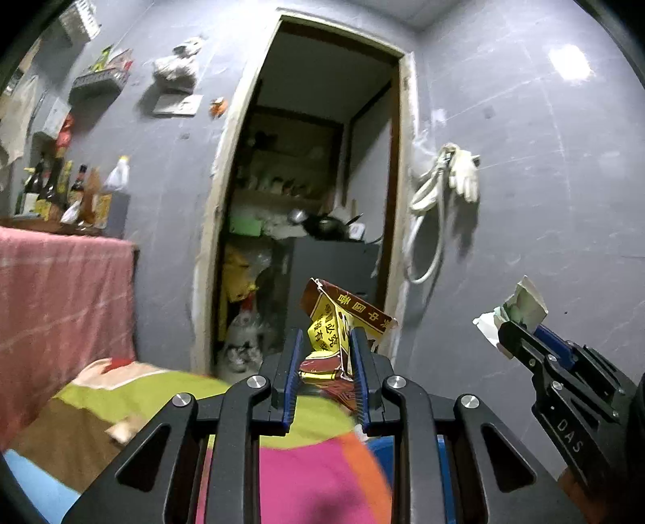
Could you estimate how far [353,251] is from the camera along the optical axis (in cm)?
127.7

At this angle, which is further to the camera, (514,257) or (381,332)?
(514,257)

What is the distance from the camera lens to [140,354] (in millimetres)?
626

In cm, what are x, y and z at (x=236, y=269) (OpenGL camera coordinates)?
(-60.6, 1.8, -163.7)

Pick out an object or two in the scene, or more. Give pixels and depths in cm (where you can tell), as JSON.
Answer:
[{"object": "glove", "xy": [463, 181], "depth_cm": 66.6}, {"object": "pink checked cover", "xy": [61, 298]}, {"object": "cloth", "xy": [314, 475], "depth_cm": 20.9}]

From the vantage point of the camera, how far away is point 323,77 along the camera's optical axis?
1.39 m

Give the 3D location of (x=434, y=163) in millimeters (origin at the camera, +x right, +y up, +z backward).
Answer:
(412, 403, -787)

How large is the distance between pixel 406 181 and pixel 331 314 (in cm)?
94.0

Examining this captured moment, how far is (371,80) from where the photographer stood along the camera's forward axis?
4.484ft

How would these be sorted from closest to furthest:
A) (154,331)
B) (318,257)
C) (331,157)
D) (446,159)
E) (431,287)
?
1. (154,331)
2. (446,159)
3. (431,287)
4. (318,257)
5. (331,157)

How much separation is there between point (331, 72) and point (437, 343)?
1782mm

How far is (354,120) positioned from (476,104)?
1.47 metres

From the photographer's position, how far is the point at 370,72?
4.160 ft

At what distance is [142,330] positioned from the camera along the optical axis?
0.63 meters

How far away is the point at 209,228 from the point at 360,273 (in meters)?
0.83

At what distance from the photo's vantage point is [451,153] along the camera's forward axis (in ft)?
2.44

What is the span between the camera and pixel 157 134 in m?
0.60

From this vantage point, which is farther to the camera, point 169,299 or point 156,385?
point 169,299
